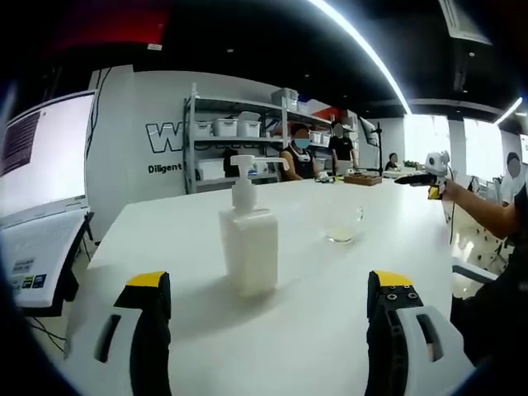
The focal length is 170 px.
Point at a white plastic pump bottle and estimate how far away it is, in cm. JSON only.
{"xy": [247, 247], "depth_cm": 19.8}
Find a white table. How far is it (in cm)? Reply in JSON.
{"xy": [314, 329], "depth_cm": 16.1}
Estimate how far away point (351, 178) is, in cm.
128.8
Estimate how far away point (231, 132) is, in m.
2.129
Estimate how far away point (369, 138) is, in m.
1.762
